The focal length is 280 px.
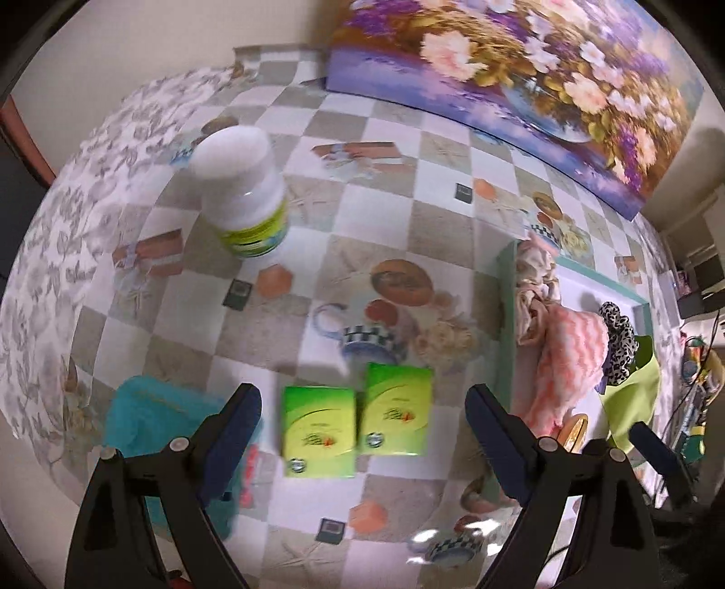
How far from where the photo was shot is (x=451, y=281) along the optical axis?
0.234 m

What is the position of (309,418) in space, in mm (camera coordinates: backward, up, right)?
(-169, -69, -33)

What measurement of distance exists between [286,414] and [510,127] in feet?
1.431

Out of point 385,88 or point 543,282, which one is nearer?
point 543,282

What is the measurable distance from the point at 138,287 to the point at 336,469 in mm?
231

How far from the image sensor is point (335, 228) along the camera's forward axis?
0.771 ft

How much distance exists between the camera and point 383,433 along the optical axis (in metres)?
0.170

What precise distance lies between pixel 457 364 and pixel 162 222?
30.7cm

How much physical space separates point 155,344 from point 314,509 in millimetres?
185

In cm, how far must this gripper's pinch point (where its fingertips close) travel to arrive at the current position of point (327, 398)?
5.4

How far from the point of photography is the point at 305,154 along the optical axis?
0.256m

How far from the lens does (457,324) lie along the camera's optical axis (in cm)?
22.4

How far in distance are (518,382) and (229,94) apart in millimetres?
514

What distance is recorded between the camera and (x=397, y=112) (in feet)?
0.971

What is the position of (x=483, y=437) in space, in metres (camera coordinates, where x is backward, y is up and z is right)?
(-0.091, -0.048, 0.047)

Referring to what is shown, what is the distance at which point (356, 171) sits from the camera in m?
0.256

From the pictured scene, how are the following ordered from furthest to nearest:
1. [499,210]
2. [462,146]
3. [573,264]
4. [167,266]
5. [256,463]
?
1. [462,146]
2. [499,210]
3. [573,264]
4. [167,266]
5. [256,463]

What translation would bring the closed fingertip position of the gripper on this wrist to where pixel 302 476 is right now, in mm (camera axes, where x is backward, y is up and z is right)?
(-26, -73, -38)

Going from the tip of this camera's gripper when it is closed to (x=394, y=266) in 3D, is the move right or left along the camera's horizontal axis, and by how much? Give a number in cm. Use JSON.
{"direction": "right", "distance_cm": 2.9}

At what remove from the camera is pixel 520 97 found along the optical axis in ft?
0.804

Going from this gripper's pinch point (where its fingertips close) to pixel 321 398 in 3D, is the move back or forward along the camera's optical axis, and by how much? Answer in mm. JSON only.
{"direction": "forward", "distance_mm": 43}

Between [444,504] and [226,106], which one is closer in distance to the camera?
[444,504]

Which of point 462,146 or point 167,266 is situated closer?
point 167,266

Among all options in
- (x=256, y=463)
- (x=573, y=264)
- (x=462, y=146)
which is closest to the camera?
(x=256, y=463)

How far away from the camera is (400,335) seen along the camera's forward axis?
8.46 inches

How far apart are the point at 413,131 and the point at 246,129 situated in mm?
233

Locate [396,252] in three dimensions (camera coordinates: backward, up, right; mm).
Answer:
(-235, 51, 30)
